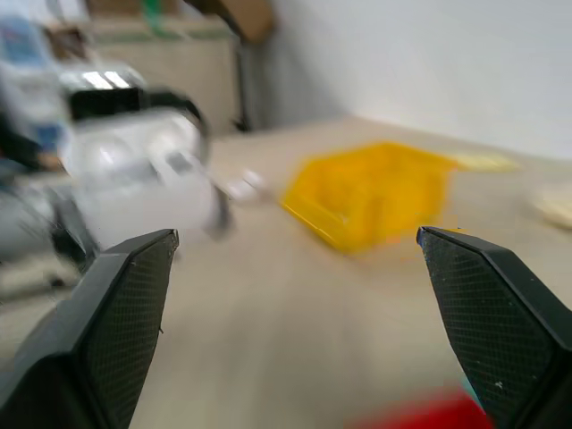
Input: which of pixel (95, 73) and pixel (301, 214) does the camera see from farther away
Output: Pixel (301, 214) is further away.
Input: Depth estimate for pixel (501, 390), please.
Output: Depth: 0.066 m.
Input: Would you say pixel (46, 208) sits under 0.1 m away from the camera?
Output: No
Input: Is pixel (534, 398) nearer than 0.09 m to the camera or not?
Output: Yes
